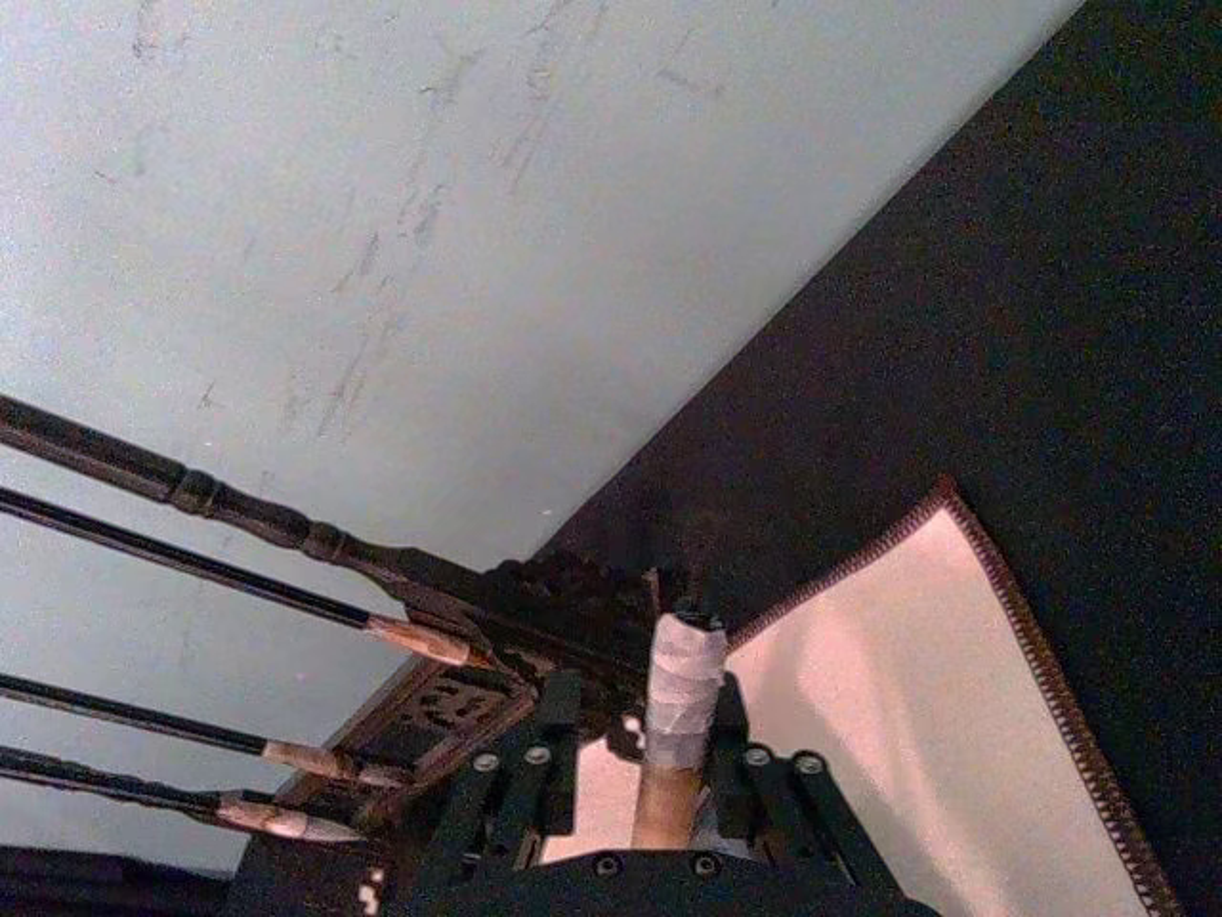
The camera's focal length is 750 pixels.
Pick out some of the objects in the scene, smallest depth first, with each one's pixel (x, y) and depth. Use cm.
- white cloth mat: [934, 700]; 22.1 cm
- calligraphy brush: [445, 648]; 26.6 cm
- calligraphy brush: [333, 765]; 33.6 cm
- calligraphy brush: [243, 810]; 37.6 cm

